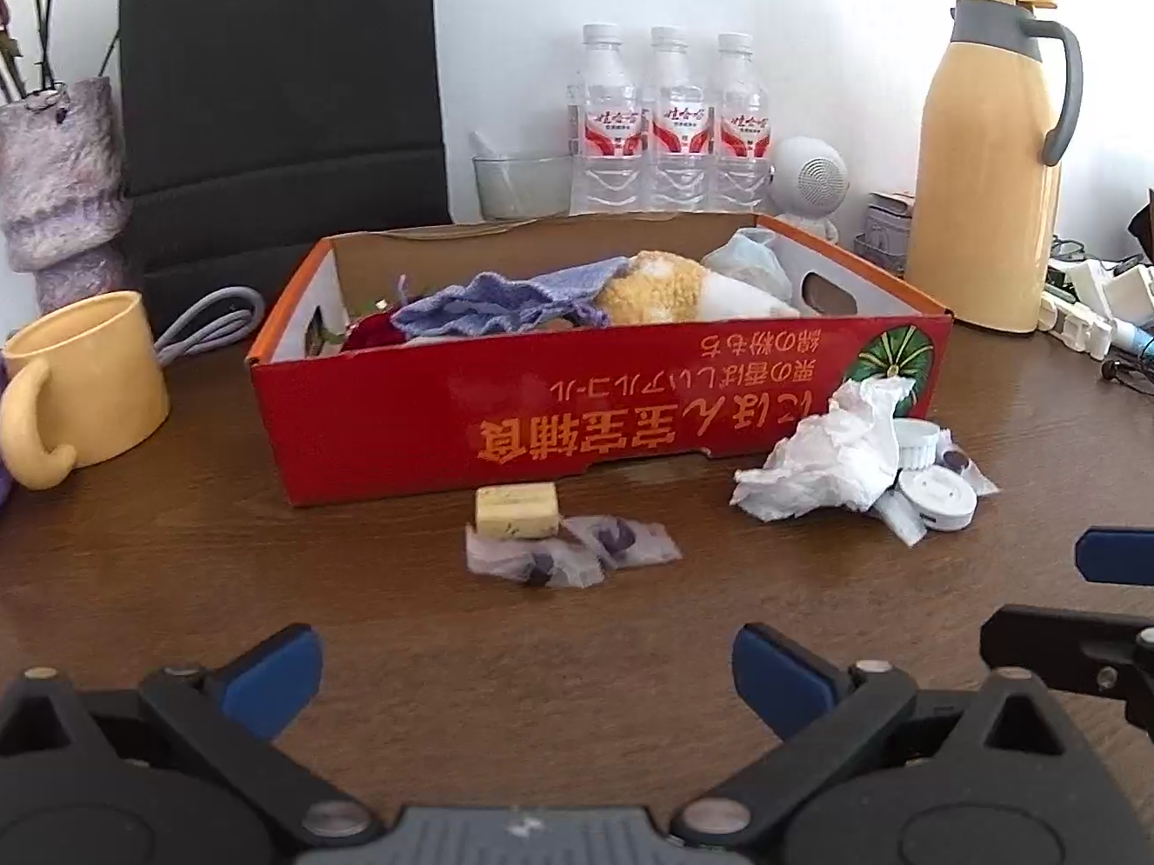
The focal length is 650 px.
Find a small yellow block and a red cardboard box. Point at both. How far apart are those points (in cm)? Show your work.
Small yellow block: at (516, 508), depth ≈ 25.2 cm
Red cardboard box: at (603, 428), depth ≈ 27.5 cm
Offset in the image plane ≈ 4.9 cm
Depth offset = 27.5 − 25.2 = 2.3 cm
Distance = √(offset in the image plane² + depth offset²) = √(4.9² + 2.3²) = 5.4 cm
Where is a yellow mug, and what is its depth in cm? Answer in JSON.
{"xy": [86, 384], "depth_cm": 29.4}
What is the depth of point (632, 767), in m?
0.17
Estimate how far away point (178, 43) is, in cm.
35.5
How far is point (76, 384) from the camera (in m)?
0.29
